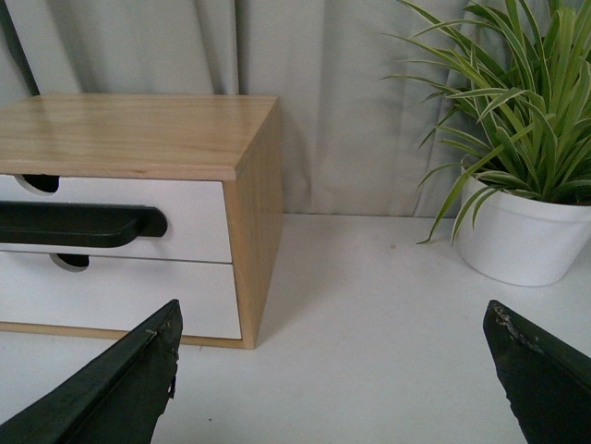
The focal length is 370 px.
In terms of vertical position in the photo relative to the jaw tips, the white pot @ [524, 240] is further up.
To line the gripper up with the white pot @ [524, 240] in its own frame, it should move 26.4 centimetres to the right and 16.4 centimetres down.
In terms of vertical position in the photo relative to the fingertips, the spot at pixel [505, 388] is further down.
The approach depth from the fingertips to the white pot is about 29.5 centimetres.
